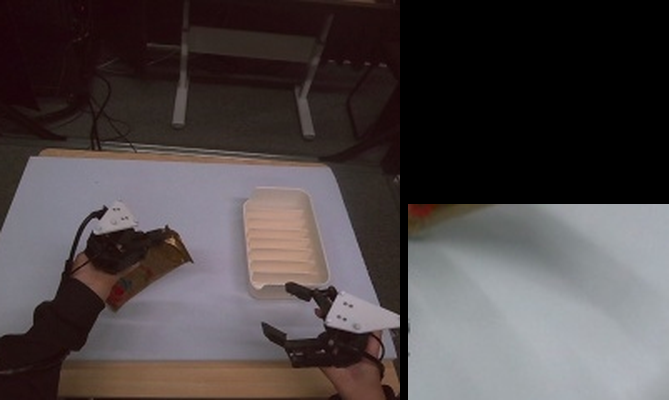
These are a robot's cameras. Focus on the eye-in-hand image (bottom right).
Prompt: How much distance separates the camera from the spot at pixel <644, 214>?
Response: About 43.9 centimeters

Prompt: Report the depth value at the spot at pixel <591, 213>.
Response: About 43.8 centimeters

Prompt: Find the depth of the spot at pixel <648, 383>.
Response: About 28.8 centimeters

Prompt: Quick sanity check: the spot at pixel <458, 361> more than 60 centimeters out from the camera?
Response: Nope

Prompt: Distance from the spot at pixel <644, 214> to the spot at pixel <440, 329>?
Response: About 24.6 centimeters

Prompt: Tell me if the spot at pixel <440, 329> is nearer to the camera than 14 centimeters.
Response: Nope

